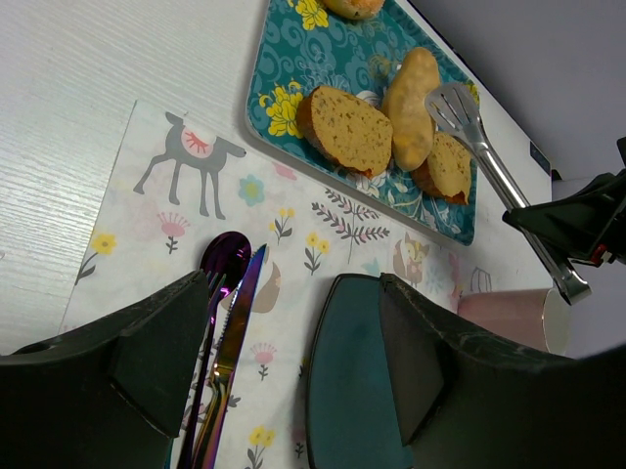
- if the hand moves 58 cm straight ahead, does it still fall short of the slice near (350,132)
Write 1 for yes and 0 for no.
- 0
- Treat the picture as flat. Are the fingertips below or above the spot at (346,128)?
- Below.
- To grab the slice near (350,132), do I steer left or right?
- Right.
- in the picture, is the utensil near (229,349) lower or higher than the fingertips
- Lower.
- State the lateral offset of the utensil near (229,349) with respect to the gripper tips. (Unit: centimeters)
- Left by 5.4 cm.
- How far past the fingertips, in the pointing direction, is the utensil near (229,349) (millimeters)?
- 40 mm.
